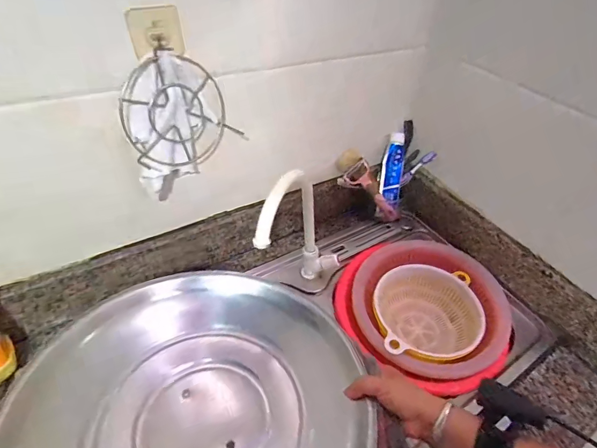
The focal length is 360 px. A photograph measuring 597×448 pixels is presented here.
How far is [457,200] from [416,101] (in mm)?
225

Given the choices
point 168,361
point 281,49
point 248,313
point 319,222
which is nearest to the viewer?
point 168,361

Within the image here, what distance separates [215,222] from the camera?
0.699 m

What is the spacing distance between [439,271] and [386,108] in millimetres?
340

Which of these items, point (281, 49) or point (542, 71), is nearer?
point (542, 71)

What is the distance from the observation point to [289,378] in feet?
1.695

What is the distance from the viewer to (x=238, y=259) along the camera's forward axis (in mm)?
758

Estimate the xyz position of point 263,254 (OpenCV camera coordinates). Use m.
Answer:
(-0.071, 0.064, 0.775)

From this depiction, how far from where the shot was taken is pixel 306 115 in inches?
24.93

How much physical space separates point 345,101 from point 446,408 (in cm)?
49.2

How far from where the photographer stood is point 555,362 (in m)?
0.593

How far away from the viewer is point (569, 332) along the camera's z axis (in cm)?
60.3

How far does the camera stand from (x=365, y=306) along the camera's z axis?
674mm

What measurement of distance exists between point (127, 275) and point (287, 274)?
0.281 m

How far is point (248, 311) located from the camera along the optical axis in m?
0.566

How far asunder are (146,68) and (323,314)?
41.7cm

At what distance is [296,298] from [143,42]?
41.1 centimetres

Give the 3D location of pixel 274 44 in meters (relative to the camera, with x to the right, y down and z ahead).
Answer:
(-0.039, -0.302, 0.621)

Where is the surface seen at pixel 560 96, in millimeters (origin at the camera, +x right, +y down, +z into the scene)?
(255, -124, 332)

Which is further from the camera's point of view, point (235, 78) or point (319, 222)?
point (319, 222)

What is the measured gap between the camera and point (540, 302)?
637 mm

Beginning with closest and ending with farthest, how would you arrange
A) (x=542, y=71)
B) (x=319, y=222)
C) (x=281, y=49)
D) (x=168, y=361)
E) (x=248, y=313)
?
(x=542, y=71) < (x=168, y=361) < (x=248, y=313) < (x=281, y=49) < (x=319, y=222)

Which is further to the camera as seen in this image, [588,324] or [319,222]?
[319,222]
